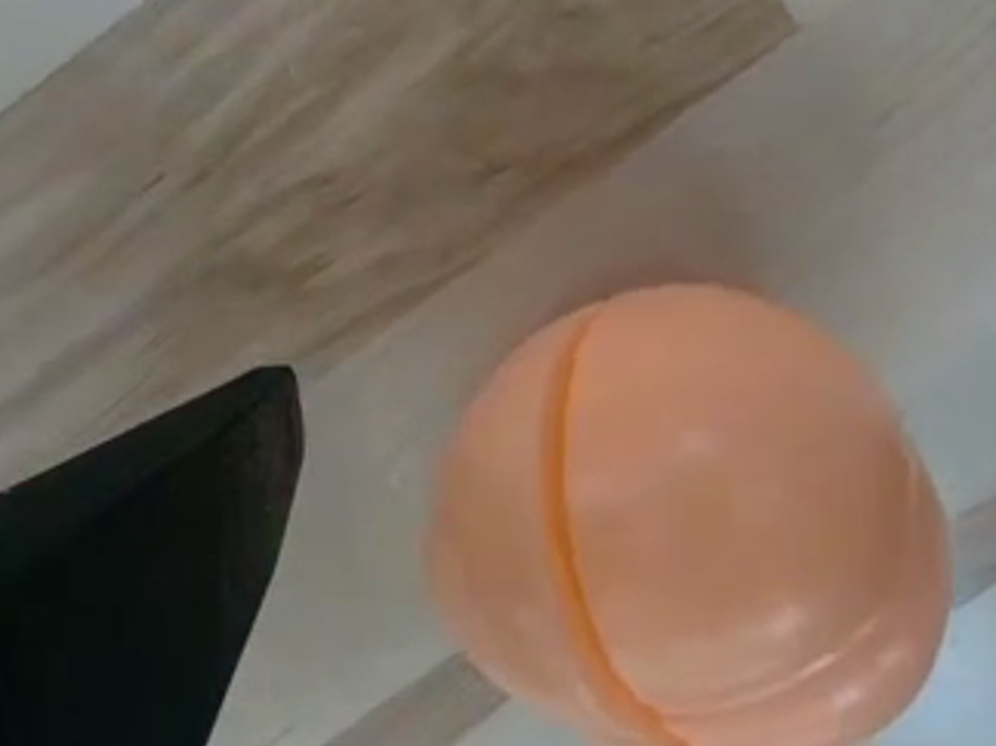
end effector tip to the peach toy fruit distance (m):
0.02
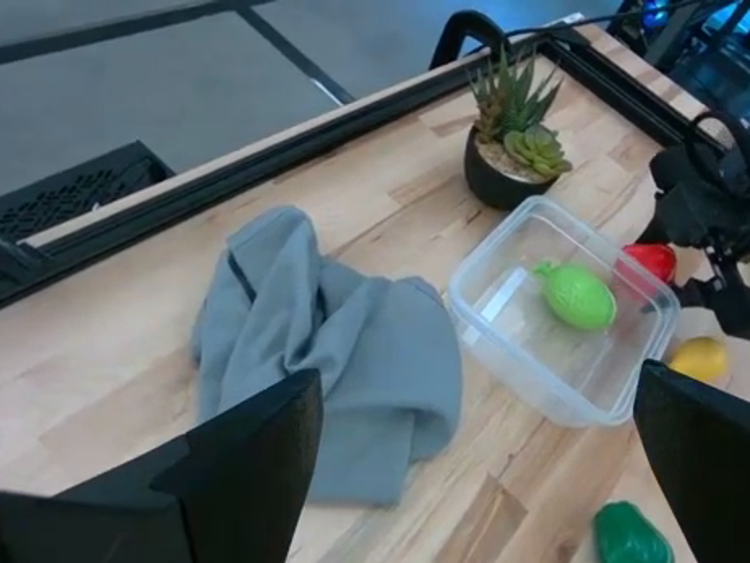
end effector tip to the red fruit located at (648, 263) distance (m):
0.45
